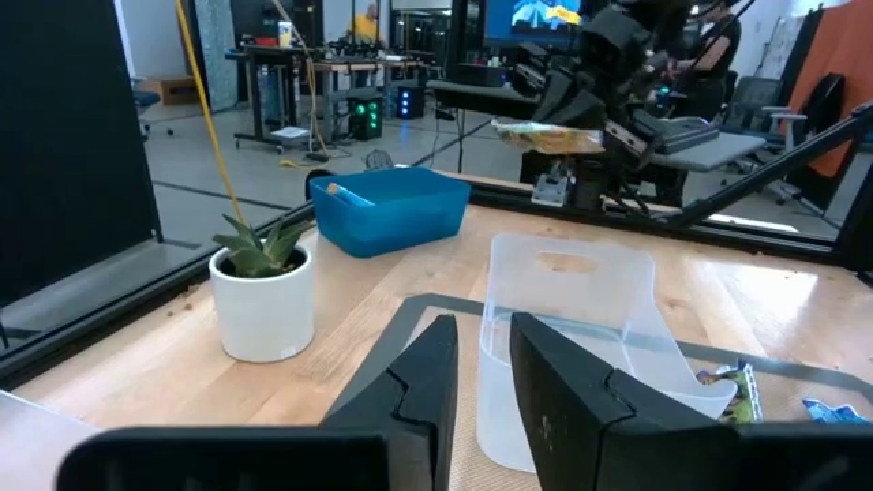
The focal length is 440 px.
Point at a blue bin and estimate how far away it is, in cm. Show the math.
Pixel: (396, 232)
Edge pixels: (317, 220), (465, 204)
Span in pixels = √((465 − 317)² + (220 − 204)²) = 149 px
True span ≈ 19.4 cm
Distance from the camera = focal length × true span / span in pixels = 440 × 19.4 / 149 = 57.3 cm
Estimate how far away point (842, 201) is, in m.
2.886
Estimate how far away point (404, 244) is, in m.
0.557
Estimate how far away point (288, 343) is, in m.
0.351
